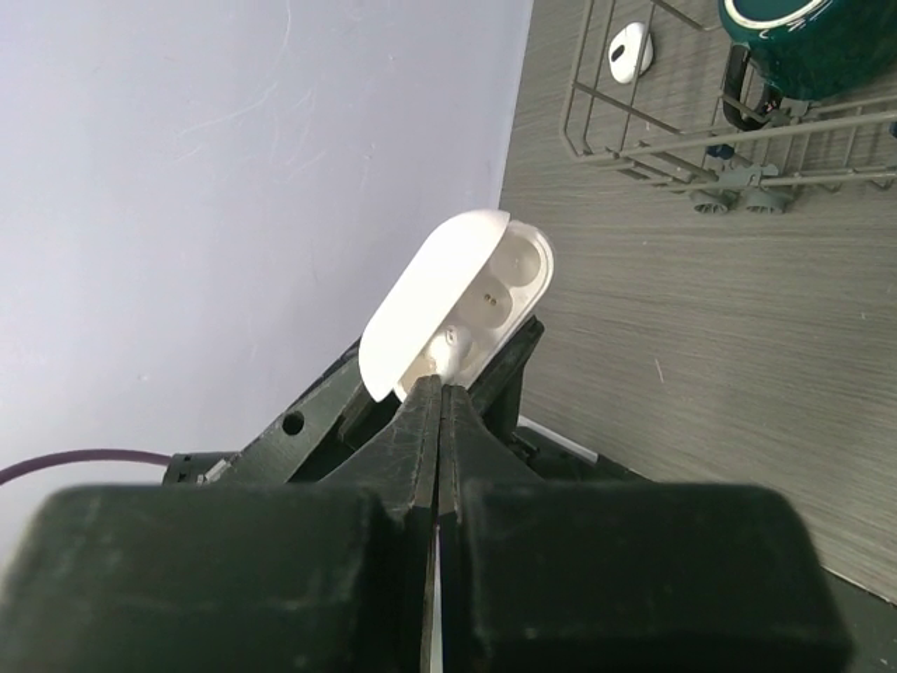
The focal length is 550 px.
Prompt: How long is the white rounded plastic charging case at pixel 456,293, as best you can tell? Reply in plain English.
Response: That's around 6.1 cm.

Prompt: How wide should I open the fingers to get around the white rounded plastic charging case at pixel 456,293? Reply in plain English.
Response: Maybe 3.6 cm.

